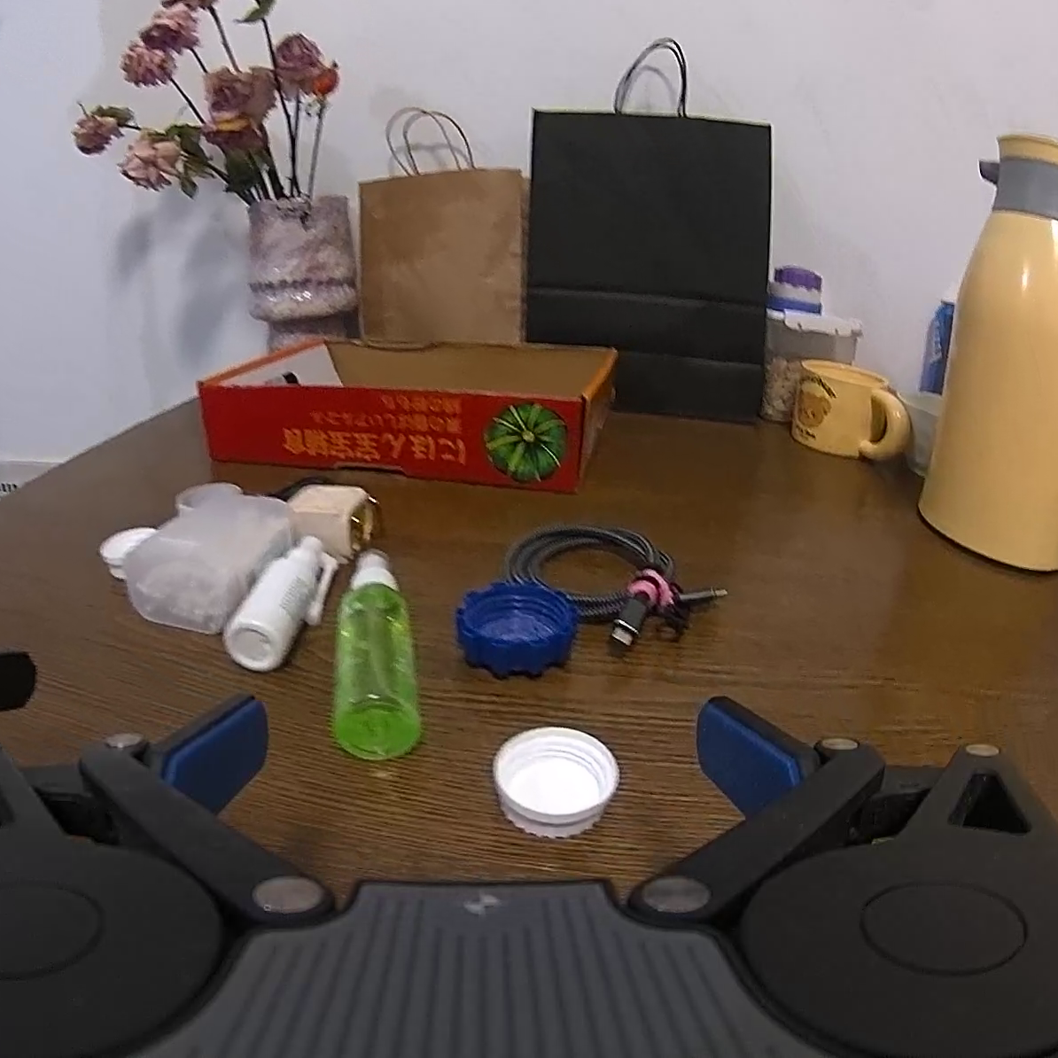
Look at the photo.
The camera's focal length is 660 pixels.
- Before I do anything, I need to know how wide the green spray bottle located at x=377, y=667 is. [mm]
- 33 mm
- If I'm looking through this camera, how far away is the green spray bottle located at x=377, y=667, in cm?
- 24.6 cm
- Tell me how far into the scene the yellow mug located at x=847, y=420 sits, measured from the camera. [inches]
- 22.2 in
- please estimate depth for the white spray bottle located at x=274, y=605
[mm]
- 291 mm
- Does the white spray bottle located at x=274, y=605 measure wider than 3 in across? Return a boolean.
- False
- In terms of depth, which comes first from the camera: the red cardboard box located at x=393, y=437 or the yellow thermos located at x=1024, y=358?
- The yellow thermos
